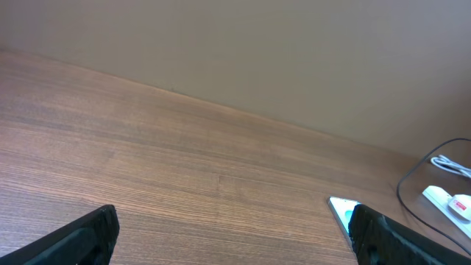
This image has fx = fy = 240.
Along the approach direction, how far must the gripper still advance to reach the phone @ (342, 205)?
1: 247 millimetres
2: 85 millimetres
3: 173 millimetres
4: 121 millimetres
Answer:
1
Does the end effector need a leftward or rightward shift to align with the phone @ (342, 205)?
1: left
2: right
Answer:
2
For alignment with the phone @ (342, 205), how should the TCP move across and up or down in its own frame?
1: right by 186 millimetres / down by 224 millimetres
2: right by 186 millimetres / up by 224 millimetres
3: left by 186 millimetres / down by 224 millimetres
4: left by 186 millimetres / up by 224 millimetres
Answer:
1
